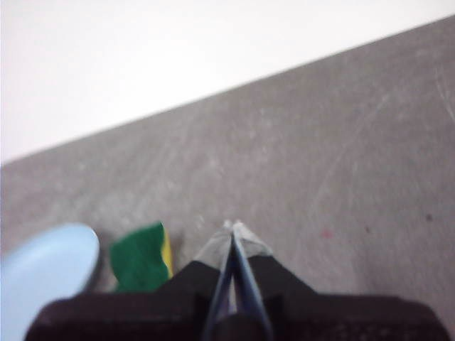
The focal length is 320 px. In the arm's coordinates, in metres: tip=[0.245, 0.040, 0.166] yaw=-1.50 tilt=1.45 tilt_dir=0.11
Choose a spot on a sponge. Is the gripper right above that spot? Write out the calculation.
Sponge: at (141, 256)
Spot straight below the gripper: below the image
Offset right in the image ≈ -0.137 m
Offset up in the image ≈ 0.146 m
Image right, in the arm's axes = (cos(yaw), sin(yaw)) = (cos(-1.50), sin(-1.50)) = (0.071, -0.997)
Image up, in the arm's axes = (-sin(yaw), cos(yaw)) = (0.997, 0.071)
Move = offset right × image right + offset up × image up = -0.137 × (0.071, -0.997) + 0.146 × (0.997, 0.071) = (0.136, 0.147) m
Target = tip + move = (0.245, 0.040) + (0.136, 0.147) = (0.381, 0.187) m
Length of the move = √(0.136² + 0.147²) = 0.200 m
Lined up (within 0.02 m)? 0.200 ≥ 0.02, so no
